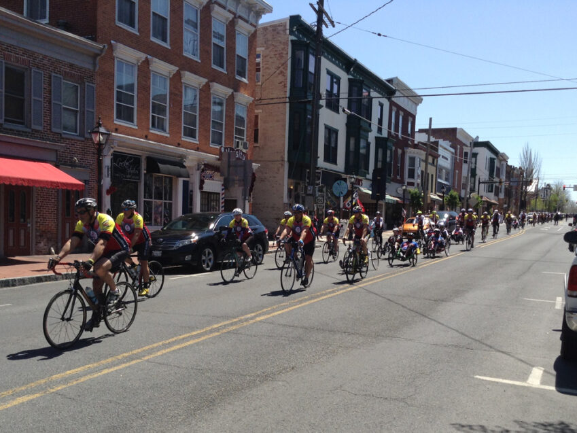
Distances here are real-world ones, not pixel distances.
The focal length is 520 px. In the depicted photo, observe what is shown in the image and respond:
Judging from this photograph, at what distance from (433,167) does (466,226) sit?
31.8 meters

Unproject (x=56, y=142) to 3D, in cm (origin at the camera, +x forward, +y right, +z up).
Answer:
(1716, -750, 240)

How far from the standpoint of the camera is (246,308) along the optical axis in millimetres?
8995

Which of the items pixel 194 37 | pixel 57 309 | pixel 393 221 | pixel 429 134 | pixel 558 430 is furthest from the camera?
pixel 393 221

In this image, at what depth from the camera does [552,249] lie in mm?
25961

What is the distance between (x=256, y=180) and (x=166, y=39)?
11381 millimetres

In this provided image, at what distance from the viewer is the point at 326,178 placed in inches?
1357

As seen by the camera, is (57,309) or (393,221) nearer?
(57,309)

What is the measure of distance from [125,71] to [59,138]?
4.17m

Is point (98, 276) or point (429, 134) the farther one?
point (429, 134)

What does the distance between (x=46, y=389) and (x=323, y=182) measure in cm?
2988

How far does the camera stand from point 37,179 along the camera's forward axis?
14.7 meters

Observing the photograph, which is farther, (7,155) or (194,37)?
(194,37)

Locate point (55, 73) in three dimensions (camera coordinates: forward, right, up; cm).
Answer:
(1716, -754, 462)

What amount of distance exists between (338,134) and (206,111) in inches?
546

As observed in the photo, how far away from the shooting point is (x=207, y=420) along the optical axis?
4.25m

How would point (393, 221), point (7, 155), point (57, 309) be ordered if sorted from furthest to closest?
point (393, 221)
point (7, 155)
point (57, 309)

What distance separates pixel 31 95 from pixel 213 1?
10745mm

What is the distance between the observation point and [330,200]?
118ft

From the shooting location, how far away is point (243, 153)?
79.8 feet

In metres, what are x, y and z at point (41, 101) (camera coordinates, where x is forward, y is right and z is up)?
(16.64, -7.75, 3.60)

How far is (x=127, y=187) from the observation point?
20341 mm

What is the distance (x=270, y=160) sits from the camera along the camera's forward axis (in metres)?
30.7
